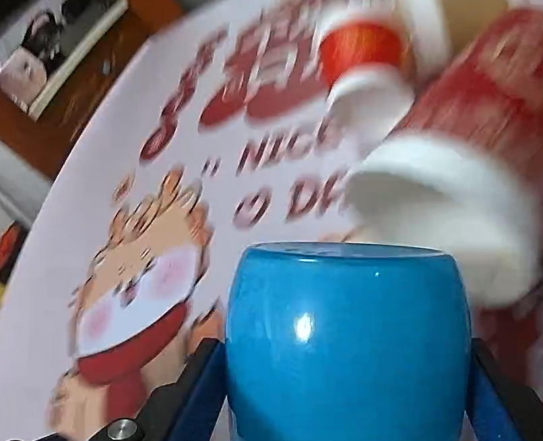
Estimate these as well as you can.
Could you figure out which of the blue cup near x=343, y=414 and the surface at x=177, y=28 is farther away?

The surface at x=177, y=28 is further.

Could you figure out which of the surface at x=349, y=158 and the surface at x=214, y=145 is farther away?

The surface at x=214, y=145 is further.

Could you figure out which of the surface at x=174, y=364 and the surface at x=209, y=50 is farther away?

The surface at x=209, y=50 is further.

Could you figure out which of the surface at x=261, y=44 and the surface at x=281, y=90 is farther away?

The surface at x=261, y=44 is further.

